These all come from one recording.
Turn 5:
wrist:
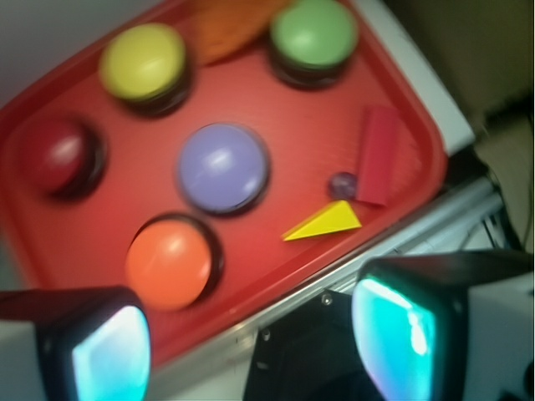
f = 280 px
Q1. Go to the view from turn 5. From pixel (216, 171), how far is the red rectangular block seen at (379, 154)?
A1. 149 millimetres

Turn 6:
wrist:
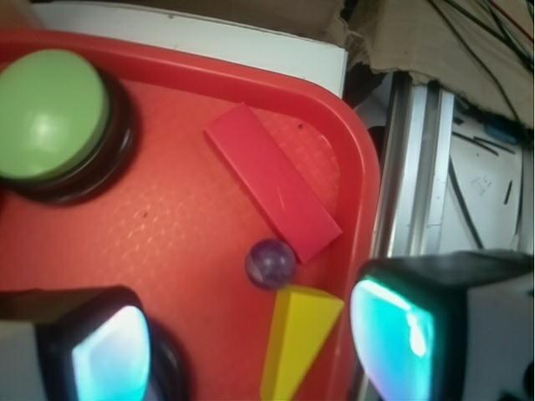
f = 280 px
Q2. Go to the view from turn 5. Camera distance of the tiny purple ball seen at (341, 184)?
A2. 240 millimetres

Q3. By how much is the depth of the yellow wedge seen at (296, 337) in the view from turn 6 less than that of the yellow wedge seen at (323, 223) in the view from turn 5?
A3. 106 millimetres

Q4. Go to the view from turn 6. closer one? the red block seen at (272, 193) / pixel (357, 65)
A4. the red block seen at (272, 193)

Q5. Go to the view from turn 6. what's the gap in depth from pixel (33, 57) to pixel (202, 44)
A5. 46 millimetres

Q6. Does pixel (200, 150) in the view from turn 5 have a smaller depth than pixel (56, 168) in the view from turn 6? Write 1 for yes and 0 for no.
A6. 0

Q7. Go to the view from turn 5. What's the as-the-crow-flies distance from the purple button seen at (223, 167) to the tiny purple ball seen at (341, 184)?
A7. 103 millimetres

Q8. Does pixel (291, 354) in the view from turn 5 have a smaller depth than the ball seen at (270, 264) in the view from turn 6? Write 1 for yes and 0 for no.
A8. 0

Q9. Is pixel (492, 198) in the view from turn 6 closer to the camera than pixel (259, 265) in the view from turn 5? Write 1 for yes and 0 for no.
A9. 1

